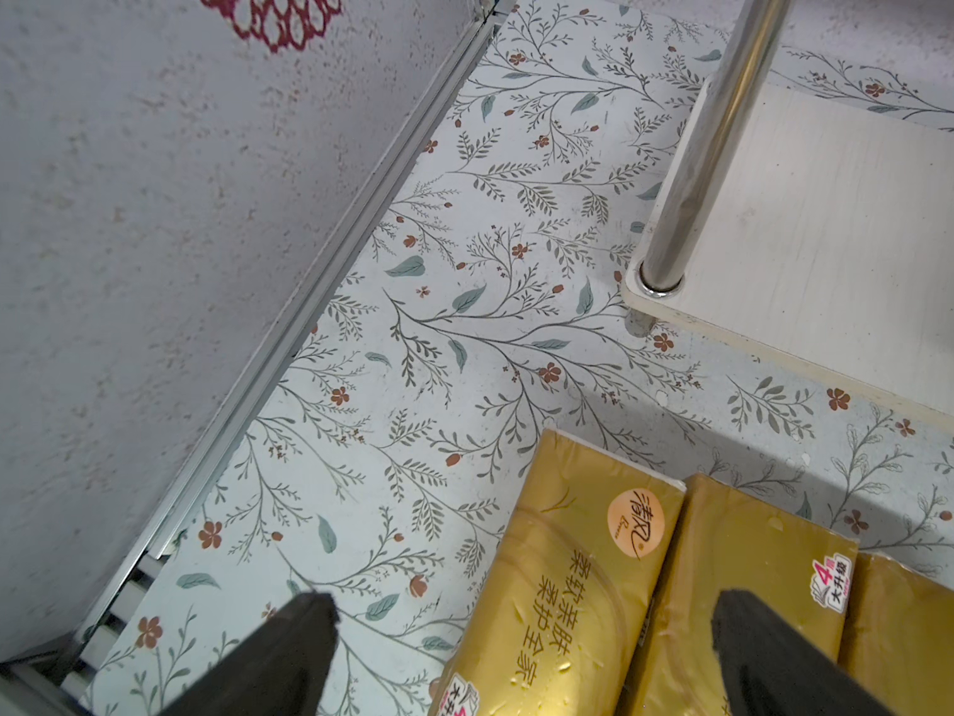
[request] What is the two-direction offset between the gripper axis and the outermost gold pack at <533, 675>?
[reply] 0.0 inches to the left, 4.5 inches down
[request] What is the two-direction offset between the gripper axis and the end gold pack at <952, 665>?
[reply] 7.3 inches to the right, 4.2 inches down
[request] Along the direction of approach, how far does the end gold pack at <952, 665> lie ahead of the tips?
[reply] 2.0 inches
